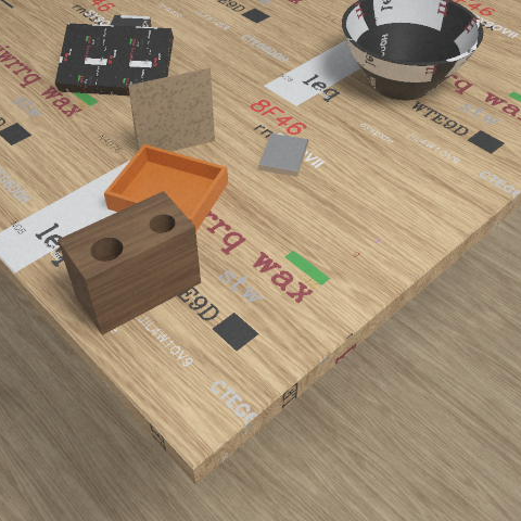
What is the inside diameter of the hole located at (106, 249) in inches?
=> 1.0
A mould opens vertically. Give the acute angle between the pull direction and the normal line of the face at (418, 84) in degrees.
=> 60
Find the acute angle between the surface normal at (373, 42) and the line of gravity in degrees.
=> 58
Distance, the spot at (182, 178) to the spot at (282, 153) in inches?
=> 4.2
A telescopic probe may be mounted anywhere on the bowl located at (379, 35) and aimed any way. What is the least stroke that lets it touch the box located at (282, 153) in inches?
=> 4.1
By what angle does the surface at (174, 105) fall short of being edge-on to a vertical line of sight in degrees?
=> 0
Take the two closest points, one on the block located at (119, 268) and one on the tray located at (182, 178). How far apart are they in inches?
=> 0.9
